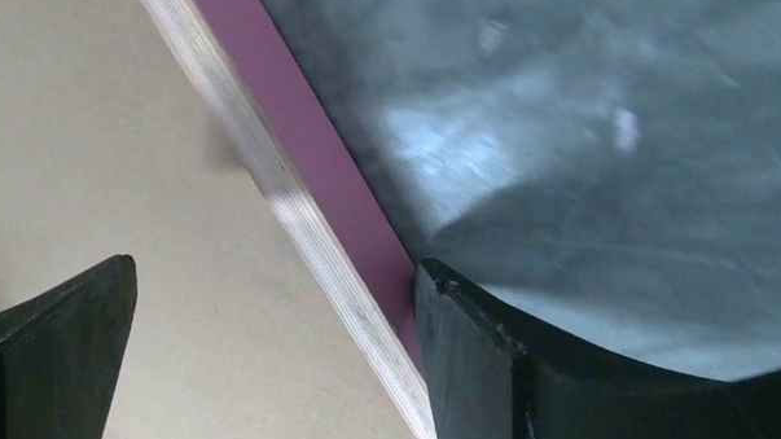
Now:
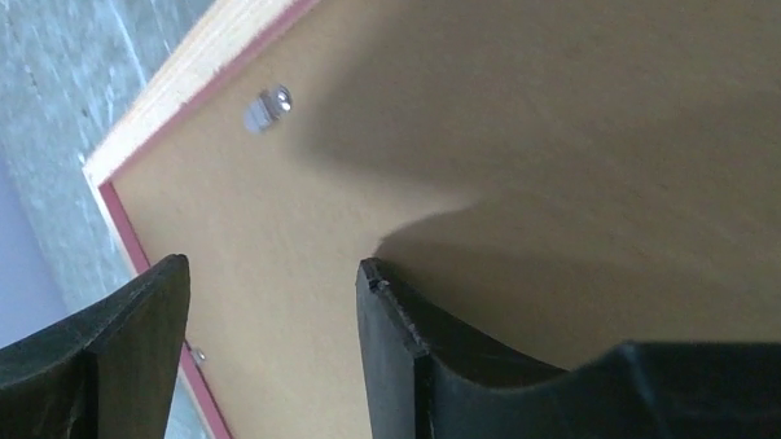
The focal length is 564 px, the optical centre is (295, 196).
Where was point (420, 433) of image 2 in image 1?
on the gripper
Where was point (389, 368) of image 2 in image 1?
on the gripper
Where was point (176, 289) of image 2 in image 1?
on the gripper
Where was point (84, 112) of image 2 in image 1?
out of view
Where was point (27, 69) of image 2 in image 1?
out of view
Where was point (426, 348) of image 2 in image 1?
on the gripper
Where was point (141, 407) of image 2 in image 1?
on the gripper
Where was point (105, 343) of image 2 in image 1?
on the gripper
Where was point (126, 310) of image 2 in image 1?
on the gripper
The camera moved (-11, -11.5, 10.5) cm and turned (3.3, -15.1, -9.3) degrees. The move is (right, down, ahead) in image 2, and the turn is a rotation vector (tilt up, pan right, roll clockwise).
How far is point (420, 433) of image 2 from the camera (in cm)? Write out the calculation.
In image 1: it moves with the camera, so can't triangulate
Depth ≈ 7.4 cm
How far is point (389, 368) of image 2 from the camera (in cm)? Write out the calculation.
In image 1: it moves with the camera, so can't triangulate
Depth ≈ 9.7 cm
